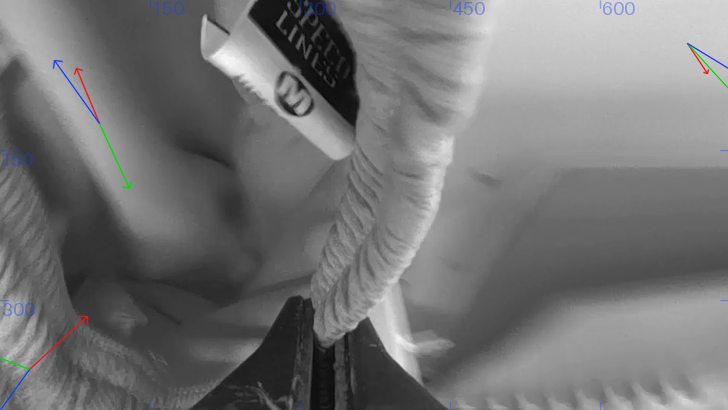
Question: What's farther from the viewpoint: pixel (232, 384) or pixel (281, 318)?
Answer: The farther one is pixel (281, 318).

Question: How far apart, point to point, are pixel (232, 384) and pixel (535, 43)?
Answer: 0.21m or so.

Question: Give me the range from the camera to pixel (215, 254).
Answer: I'd estimate 0.17m.

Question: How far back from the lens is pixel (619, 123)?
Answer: The camera is 0.30m from pixel (619, 123).

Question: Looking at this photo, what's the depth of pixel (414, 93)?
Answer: Its depth is about 0.09m.

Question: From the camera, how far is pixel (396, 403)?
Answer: It's about 0.08m away.

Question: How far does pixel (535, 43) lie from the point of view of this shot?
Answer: It's 0.26m away.

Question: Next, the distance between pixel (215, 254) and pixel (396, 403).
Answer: I get 0.10m.

